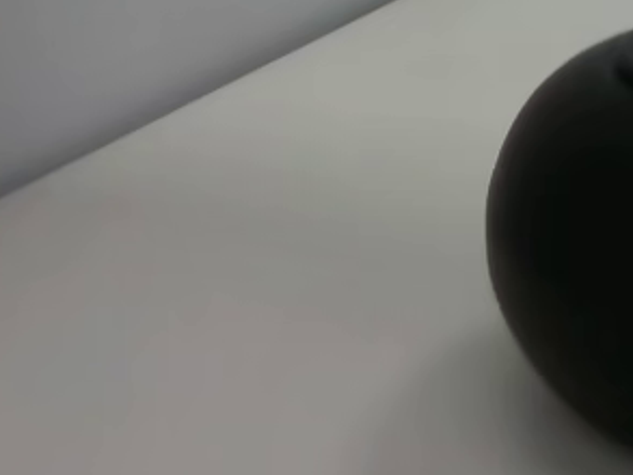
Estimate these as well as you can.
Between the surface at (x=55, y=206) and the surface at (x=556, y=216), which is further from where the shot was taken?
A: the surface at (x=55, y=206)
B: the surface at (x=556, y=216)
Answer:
A: the surface at (x=55, y=206)
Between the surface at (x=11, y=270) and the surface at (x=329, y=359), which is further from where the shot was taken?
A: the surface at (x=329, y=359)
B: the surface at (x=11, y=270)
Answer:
B: the surface at (x=11, y=270)
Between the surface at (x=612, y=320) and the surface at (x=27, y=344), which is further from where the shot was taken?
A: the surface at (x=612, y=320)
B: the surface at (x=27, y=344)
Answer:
B: the surface at (x=27, y=344)
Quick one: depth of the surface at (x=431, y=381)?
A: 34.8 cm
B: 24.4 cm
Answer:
A: 34.8 cm
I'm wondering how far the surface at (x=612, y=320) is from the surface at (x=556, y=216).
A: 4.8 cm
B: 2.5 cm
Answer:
B: 2.5 cm
